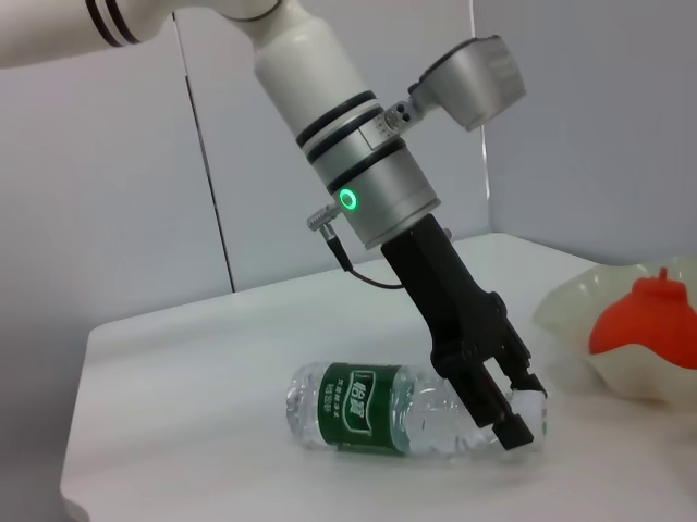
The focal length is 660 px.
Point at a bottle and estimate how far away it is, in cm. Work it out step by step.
Location: (403, 410)
Opposite edges: (414, 453), (419, 366)
Size in the image = √((419 - 414)² + (453 - 366)²) = 87 px
Real size ≈ 5.8 cm
Depth = focal length × real size / size in the image = 660 × 5.8 / 87 = 44.0 cm
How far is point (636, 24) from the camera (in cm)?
66.8
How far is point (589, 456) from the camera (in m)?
0.439
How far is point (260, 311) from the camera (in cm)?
81.6
